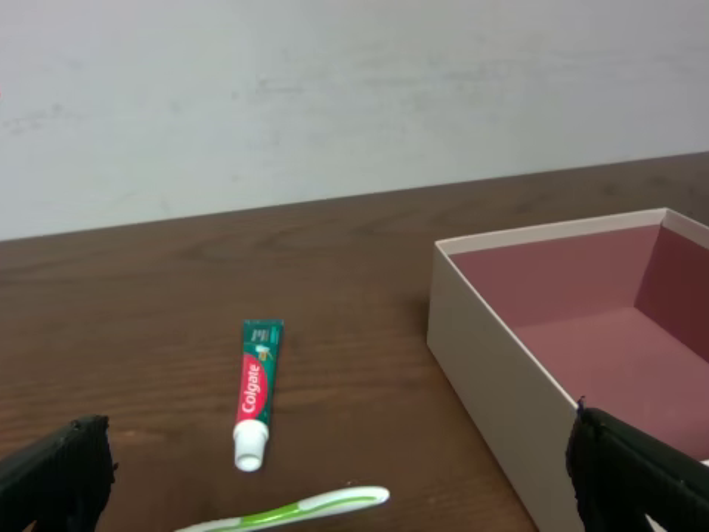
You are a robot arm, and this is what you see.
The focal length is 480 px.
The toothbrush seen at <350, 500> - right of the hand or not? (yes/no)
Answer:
Yes.
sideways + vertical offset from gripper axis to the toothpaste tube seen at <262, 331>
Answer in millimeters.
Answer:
Move the gripper 54 mm to the left and 141 mm down.
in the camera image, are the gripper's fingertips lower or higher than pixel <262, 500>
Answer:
In the camera image, the gripper's fingertips appear higher than pixel <262, 500>.
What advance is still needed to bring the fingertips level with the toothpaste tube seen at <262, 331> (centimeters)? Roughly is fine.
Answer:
Estimated 25 cm.
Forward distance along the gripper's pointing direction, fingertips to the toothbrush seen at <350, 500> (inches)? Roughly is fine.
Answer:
Approximately 4 in.
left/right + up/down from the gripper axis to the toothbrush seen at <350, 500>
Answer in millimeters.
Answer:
The alignment correction needed for the toothbrush seen at <350, 500> in the gripper frame is 11 mm to the right and 155 mm down.
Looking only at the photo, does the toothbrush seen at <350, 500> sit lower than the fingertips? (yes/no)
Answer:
Yes.
